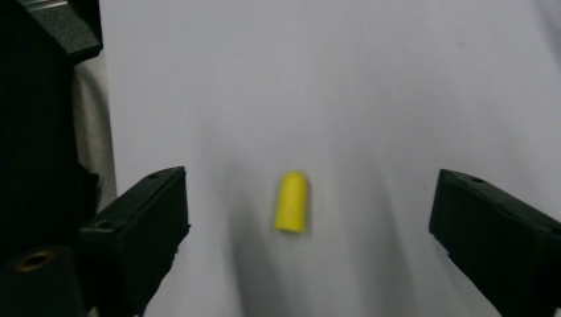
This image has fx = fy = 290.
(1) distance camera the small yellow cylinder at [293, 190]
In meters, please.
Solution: 0.116
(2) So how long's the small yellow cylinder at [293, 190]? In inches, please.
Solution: 0.9
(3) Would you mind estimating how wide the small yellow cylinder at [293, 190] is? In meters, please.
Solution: 0.011
